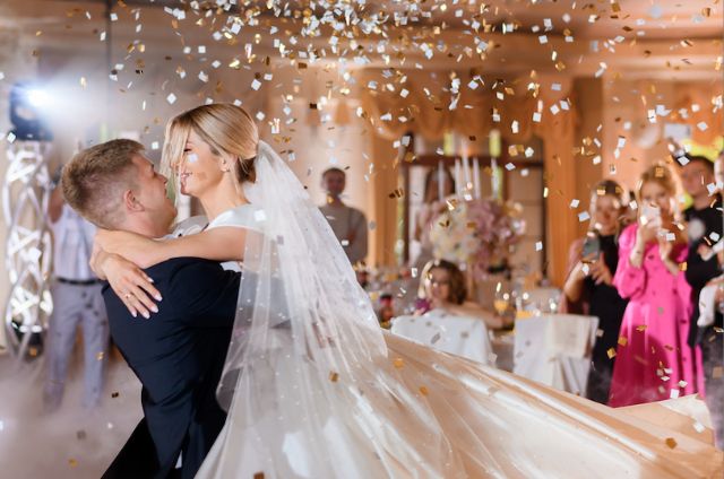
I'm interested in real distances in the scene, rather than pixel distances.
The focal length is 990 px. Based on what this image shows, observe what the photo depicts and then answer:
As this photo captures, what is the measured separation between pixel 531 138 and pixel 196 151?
7.15 meters

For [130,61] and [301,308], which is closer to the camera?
[301,308]

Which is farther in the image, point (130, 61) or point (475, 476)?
point (130, 61)

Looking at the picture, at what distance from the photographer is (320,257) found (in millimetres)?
2213

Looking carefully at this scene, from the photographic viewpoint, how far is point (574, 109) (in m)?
8.80

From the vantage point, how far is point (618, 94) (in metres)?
8.95

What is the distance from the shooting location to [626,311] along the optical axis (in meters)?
4.28

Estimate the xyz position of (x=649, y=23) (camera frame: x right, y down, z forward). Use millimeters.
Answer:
(2218, -1669, 7621)

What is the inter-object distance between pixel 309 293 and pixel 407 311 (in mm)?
2875

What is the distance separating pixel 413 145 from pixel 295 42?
2.91 metres

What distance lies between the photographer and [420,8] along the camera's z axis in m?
4.23

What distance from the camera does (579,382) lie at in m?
4.46

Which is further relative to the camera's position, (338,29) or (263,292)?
(338,29)

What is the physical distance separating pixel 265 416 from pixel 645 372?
263cm

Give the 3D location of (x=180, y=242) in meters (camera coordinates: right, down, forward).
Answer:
(-0.37, 0.01, 2.04)

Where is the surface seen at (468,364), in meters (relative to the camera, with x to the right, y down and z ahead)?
(0.26, 0.30, 2.36)

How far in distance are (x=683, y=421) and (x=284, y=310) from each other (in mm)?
1122

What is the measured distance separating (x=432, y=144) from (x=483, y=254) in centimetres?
346

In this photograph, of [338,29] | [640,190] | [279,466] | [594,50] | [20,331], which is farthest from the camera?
[594,50]

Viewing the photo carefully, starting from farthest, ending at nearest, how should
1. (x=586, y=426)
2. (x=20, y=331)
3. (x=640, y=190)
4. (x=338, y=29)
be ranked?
(x=20, y=331) → (x=640, y=190) → (x=338, y=29) → (x=586, y=426)

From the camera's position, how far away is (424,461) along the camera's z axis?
2041mm

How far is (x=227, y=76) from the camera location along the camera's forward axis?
23.5ft

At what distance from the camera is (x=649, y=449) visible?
229 cm
